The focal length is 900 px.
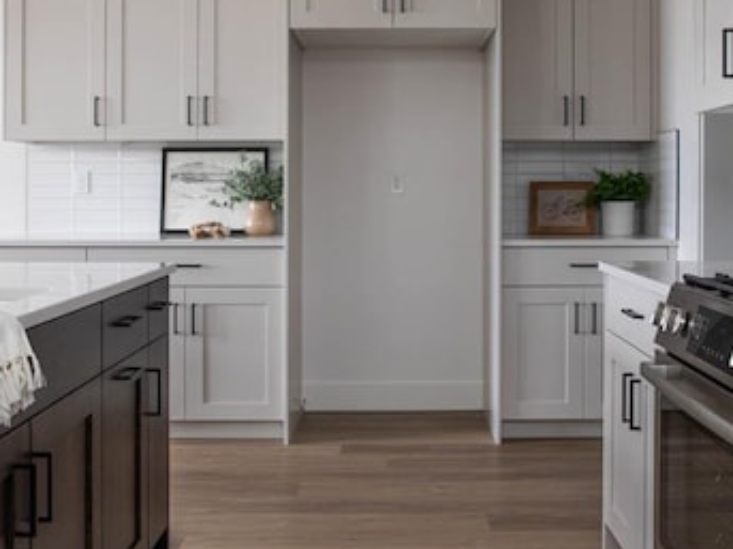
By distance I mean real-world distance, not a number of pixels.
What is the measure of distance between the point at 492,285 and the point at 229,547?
1.80m

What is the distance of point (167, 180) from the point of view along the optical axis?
4398 millimetres

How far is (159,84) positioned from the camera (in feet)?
13.5

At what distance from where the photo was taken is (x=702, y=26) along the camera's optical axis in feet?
8.65

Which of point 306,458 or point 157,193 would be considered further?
point 157,193

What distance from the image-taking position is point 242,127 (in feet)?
13.5

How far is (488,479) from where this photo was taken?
11.6ft

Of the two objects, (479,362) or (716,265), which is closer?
(716,265)

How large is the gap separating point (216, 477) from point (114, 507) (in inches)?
52.2

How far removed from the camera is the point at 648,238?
4.17 m

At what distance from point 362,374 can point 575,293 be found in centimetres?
117

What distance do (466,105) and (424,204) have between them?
537 mm

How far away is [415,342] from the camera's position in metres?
4.55

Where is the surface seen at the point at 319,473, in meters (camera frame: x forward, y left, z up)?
(3.59, 0.19, -0.77)

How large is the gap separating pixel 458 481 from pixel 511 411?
2.13ft

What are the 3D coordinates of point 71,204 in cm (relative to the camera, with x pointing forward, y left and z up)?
(446, 149, 36)

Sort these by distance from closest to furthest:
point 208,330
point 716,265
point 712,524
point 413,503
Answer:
point 712,524, point 716,265, point 413,503, point 208,330

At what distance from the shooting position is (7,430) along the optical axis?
5.20ft

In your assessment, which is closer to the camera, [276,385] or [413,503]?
[413,503]

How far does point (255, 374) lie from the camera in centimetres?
400

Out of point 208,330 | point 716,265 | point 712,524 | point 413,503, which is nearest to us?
point 712,524

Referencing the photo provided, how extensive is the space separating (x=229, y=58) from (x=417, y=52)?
0.96 m

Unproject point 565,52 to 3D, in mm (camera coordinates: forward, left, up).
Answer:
(4171, -932, 1044)
